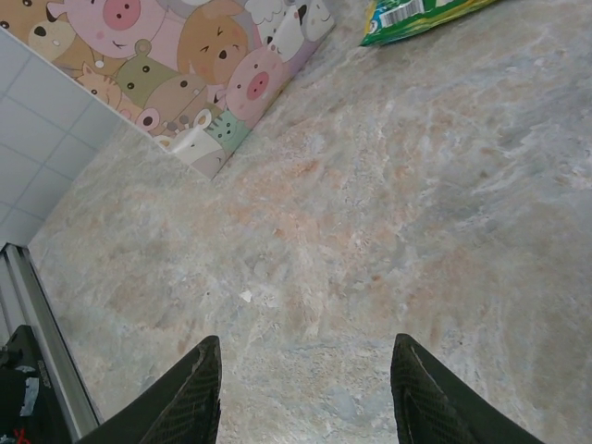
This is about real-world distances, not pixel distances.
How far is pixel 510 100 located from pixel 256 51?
0.688ft

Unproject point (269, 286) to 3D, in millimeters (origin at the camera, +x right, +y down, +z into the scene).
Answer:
(-23, 48, 276)

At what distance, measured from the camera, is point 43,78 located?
1.742 ft

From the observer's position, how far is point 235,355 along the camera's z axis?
0.266 metres

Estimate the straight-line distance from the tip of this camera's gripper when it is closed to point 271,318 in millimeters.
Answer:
173

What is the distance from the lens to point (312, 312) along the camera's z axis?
0.248 metres

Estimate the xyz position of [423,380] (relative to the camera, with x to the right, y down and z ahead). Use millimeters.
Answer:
(24, 30, 69)

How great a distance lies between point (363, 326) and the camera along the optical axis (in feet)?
0.739

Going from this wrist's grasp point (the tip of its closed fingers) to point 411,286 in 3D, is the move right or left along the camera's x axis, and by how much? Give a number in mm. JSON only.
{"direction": "right", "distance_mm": 66}

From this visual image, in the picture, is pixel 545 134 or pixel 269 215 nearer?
pixel 545 134

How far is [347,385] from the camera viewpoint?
0.215 m

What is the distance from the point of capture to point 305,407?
0.223m

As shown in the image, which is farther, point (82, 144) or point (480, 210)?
point (82, 144)

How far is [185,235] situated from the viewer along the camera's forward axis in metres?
0.355

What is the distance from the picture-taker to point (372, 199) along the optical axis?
0.855ft

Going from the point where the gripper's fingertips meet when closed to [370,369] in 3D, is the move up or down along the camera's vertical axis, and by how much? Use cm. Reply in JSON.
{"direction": "down", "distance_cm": 5.2}

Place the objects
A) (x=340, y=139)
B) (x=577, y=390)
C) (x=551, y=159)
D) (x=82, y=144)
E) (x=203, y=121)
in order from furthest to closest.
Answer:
1. (x=82, y=144)
2. (x=203, y=121)
3. (x=340, y=139)
4. (x=551, y=159)
5. (x=577, y=390)

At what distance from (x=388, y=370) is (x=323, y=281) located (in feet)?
0.238

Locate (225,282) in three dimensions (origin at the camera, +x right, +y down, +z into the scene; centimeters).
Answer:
(-6.2, 5.0, 30.1)

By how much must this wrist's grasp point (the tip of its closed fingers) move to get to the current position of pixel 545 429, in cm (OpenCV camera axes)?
(10.9, 5.9, 6.7)

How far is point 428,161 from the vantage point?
0.820 ft

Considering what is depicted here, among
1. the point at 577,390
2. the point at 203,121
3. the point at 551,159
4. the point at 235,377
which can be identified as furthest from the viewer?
the point at 203,121

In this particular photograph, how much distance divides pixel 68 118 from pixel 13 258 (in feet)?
0.766

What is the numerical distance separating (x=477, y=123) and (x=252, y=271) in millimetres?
196

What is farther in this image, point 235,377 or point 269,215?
point 269,215

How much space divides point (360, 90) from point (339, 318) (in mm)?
195

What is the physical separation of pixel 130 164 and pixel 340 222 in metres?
0.339
